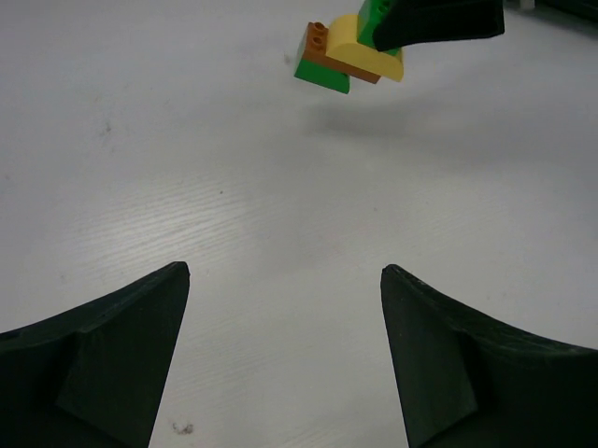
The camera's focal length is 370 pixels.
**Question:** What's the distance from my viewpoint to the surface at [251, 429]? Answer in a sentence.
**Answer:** That's 11.5 inches.

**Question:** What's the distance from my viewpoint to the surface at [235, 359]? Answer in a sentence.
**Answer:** That's 12.0 inches.

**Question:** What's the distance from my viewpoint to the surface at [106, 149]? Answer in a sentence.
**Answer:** That's 13.1 inches.

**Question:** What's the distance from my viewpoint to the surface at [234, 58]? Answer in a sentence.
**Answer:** That's 14.5 inches.

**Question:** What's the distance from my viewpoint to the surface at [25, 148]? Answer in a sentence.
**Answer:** That's 12.8 inches.

